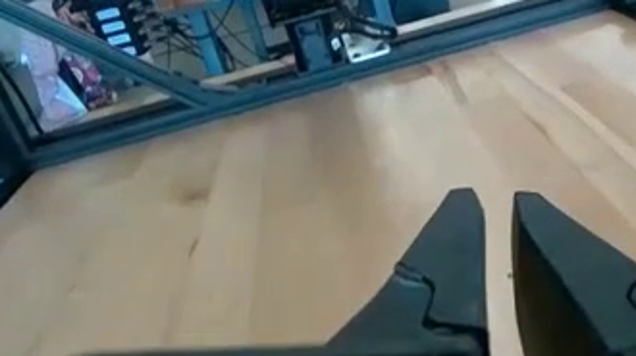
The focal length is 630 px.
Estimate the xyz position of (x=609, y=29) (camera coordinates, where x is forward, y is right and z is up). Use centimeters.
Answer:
(65.0, 32.8, 16.6)

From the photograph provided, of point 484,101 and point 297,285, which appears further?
point 484,101

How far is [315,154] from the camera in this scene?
0.591 m

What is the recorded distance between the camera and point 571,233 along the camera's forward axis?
83 millimetres

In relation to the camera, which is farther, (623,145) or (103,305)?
(103,305)

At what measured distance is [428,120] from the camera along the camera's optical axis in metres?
0.579

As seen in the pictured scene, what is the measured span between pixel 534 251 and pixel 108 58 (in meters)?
0.720

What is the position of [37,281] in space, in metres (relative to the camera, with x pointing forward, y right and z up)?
(0.535, -0.209, -0.078)

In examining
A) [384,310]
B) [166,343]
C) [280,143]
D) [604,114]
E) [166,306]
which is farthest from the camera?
[280,143]

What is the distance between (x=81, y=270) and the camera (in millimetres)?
527

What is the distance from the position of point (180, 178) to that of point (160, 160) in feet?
0.231

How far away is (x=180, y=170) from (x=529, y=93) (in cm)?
35.1

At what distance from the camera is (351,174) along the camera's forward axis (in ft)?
1.736

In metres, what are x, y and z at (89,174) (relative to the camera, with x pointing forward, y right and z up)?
(0.730, -0.239, 0.007)

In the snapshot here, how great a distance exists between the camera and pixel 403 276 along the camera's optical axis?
0.075m

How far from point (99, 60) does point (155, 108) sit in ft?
0.317

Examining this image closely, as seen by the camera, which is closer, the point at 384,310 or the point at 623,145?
the point at 384,310

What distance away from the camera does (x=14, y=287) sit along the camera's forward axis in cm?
53.7

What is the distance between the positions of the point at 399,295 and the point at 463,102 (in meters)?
0.545

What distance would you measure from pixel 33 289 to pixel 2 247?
11.9 centimetres

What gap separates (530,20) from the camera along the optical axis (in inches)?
28.75

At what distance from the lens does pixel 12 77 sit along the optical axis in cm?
80.2

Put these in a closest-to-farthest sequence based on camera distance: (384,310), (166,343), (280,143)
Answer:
(384,310), (166,343), (280,143)
